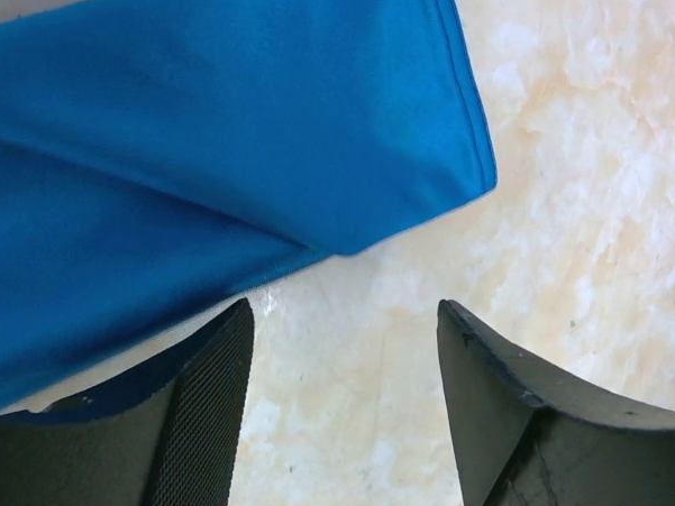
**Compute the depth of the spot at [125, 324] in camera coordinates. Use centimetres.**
14.0

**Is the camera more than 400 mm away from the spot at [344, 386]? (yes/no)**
No.

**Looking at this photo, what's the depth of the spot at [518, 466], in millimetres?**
79

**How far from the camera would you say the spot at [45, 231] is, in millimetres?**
125

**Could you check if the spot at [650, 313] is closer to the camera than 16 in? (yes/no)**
Yes.

